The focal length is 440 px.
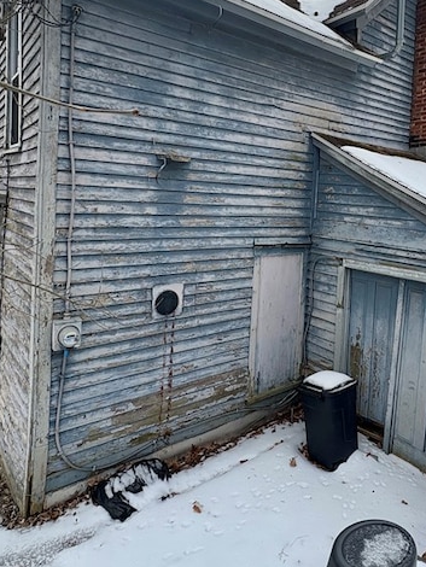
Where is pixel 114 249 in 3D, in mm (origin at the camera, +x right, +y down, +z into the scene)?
(-1037, -406, 4926)

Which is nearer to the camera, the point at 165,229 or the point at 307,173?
the point at 165,229

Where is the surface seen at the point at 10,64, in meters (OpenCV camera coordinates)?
(-2.50, -2.75, 5.51)

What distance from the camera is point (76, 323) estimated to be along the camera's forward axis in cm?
480

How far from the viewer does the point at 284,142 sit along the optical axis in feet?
19.7

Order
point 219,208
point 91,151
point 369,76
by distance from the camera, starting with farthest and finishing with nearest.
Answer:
point 369,76
point 219,208
point 91,151

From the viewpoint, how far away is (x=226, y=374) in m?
6.22

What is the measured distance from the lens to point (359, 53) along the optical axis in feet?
19.6

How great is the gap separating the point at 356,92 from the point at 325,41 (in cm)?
145

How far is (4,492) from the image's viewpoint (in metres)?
5.74

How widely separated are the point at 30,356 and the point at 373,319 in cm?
418

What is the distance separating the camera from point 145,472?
18.0 ft

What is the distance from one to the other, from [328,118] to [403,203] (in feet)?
6.98

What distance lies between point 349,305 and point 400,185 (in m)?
2.02

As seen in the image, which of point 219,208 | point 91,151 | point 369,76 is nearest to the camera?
point 91,151

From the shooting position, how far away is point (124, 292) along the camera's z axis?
5107mm

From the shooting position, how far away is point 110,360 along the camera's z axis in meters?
5.18

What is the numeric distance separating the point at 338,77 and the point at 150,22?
3224 mm

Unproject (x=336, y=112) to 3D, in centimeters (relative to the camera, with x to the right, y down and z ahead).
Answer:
(196, -273, 651)

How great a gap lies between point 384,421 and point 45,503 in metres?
4.07

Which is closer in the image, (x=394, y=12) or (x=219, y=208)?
(x=219, y=208)

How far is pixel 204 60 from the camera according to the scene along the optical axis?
5.06 metres

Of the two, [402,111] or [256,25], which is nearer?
[256,25]
